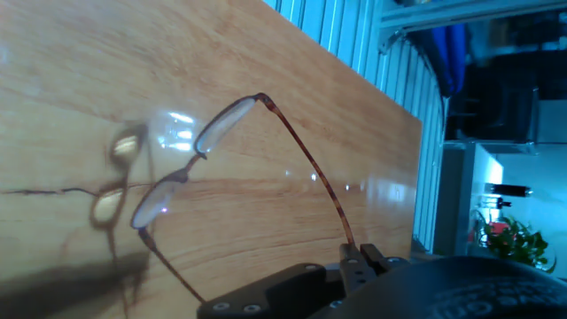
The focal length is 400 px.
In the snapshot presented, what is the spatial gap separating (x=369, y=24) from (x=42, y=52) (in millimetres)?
504

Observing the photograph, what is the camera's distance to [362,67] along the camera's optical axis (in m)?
0.632

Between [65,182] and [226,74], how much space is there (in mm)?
178

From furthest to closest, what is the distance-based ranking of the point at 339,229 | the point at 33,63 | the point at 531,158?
the point at 531,158, the point at 339,229, the point at 33,63

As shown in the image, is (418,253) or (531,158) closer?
(418,253)

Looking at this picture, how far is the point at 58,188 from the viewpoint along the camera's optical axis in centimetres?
26.9

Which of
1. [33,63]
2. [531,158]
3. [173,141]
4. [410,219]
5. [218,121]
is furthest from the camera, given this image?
[531,158]

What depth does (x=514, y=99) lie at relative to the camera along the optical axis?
2558mm

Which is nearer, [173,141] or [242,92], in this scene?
[173,141]

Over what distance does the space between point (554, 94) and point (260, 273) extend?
3.889m

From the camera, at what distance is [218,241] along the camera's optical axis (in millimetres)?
392

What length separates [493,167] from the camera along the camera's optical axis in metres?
2.410

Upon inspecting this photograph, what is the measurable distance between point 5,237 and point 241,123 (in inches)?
8.82

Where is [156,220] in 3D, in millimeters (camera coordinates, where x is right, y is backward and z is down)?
(-110, -333, 49)

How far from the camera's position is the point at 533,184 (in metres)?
3.401

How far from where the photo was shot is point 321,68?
52.8cm

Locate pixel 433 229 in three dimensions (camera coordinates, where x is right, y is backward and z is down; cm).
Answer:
(35.4, -98.4, 16.6)

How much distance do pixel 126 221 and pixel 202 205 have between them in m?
0.077

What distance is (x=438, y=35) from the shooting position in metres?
0.857

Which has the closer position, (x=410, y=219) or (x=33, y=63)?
(x=33, y=63)

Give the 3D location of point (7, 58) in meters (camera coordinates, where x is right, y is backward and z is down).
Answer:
(-0.170, -0.242, -0.062)

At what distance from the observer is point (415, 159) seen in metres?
0.849

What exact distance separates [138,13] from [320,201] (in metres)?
0.329
